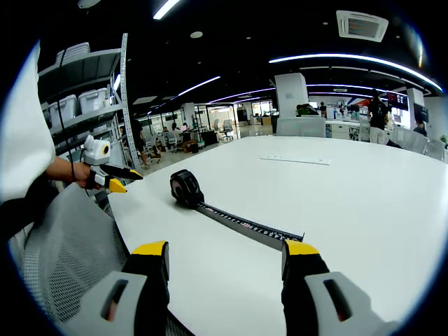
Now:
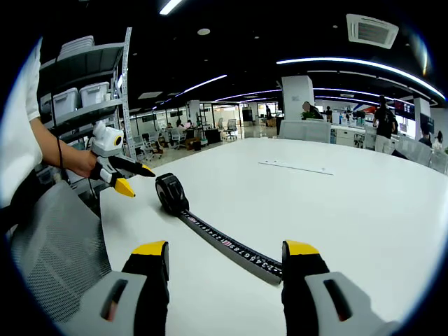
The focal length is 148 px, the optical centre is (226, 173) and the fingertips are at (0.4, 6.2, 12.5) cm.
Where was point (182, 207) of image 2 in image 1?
[198, 200]
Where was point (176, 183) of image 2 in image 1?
[191, 177]
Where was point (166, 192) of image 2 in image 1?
[183, 186]
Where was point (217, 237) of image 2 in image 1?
[236, 222]
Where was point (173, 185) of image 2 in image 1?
[189, 180]
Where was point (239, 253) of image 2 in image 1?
[259, 236]
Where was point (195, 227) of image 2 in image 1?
[214, 216]
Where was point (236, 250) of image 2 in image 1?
[256, 231]
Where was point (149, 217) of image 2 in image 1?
[165, 212]
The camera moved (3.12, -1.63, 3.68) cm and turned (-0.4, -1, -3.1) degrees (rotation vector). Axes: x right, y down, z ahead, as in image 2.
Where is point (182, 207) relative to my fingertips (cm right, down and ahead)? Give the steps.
Same point in image 1: (198, 200)
Lens distortion: too large to triangulate
Estimated depth ~ 30.1 cm
Right of the camera ~ -9.4 cm
Down from the camera ~ 7.3 cm
Offset = (right, down, depth) - fingertips = (-9.4, 7.3, 30.1) - (0.4, 6.2, 12.5) = (-9.8, 1.1, 17.6) cm
Would closing now pinch that exact spot? no
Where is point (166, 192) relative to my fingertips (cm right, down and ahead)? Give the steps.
Same point in image 1: (183, 186)
Lens distortion: too large to triangulate
Estimated depth ~ 29.1 cm
Right of the camera ~ -12.6 cm
Down from the camera ~ 4.0 cm
Offset = (right, down, depth) - fingertips = (-12.6, 4.0, 29.1) - (0.4, 6.2, 12.5) = (-13.0, -2.2, 16.6) cm
Would closing now pinch that exact spot? no
